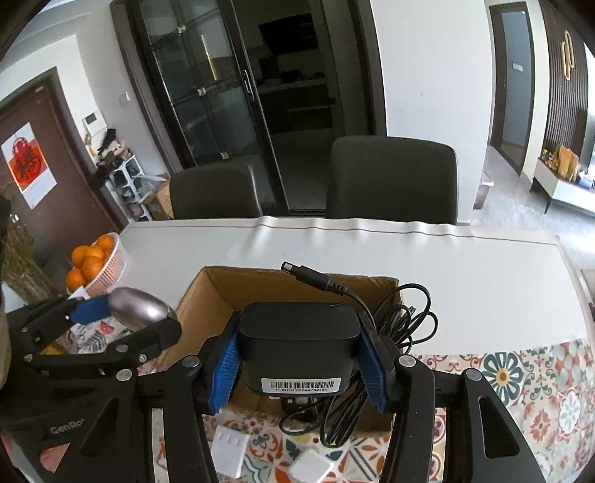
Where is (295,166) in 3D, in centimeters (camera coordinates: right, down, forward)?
(-2.0, -77.8, 238.5)

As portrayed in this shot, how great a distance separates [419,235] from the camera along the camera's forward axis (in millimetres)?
452

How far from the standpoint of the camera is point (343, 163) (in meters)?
0.638

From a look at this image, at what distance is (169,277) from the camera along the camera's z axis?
515mm

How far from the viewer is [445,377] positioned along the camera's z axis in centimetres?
6.7

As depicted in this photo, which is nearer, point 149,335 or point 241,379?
point 149,335

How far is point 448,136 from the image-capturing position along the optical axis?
997 mm

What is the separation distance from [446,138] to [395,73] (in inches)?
17.35

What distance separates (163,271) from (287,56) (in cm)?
280.2

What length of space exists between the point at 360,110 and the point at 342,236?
111.3 centimetres

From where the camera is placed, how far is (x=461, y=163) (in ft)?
3.529

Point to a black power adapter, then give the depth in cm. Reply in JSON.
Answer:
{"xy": [298, 342], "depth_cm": 9.2}

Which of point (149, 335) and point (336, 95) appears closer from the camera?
point (149, 335)

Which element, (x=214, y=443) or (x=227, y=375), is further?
(x=214, y=443)

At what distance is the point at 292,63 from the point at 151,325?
301.3cm

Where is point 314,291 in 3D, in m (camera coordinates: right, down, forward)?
(0.019, 0.055, 0.258)

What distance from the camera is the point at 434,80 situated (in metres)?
0.815

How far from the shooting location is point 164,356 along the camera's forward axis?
0.663 feet
